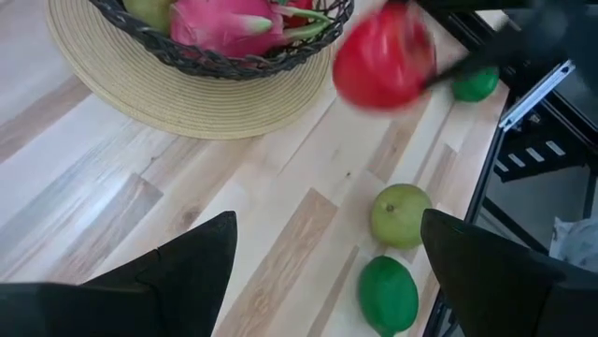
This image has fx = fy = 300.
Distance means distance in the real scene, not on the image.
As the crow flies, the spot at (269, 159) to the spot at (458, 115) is 14.1 inches.
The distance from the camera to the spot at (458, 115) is 20.9 inches.
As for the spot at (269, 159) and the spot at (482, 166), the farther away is the spot at (482, 166).
